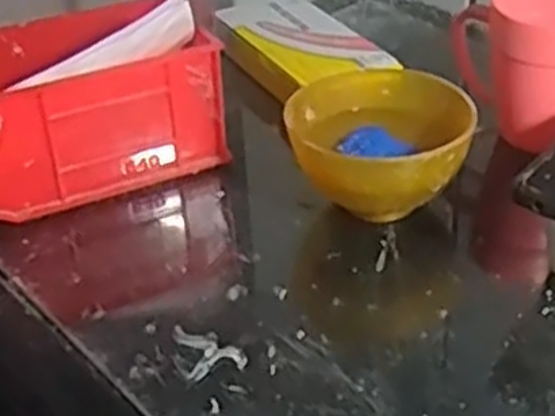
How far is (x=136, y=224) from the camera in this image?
0.59 metres

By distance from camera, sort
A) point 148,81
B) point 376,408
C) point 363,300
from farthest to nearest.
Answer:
point 148,81 > point 363,300 > point 376,408

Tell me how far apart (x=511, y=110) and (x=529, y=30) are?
0.06 meters

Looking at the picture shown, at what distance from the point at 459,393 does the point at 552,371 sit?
0.158ft

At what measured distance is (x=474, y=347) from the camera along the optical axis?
1.528 ft

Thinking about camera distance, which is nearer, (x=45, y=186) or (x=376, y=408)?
(x=376, y=408)

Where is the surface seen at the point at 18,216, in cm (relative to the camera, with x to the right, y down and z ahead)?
(-15.5, 0.5, 56.2)

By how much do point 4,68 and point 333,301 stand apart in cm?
26.3

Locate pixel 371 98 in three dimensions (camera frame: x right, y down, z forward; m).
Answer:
(0.059, -0.069, 0.575)

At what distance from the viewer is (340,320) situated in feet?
1.59

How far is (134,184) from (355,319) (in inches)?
6.97

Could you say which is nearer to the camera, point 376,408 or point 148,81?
point 376,408

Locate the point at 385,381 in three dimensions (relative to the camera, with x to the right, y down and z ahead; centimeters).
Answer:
(5.3, 8.4, 45.0)

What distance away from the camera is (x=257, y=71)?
684mm

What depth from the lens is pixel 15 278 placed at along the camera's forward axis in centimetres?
52.3

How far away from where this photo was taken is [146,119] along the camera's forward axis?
22.40 inches

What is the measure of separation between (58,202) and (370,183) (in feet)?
0.64

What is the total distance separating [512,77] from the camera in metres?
0.58

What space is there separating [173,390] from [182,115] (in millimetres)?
191

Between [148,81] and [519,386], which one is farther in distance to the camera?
[148,81]

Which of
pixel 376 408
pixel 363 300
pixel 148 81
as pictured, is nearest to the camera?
pixel 376 408

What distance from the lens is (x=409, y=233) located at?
54.6 cm

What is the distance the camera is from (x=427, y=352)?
46.5 centimetres
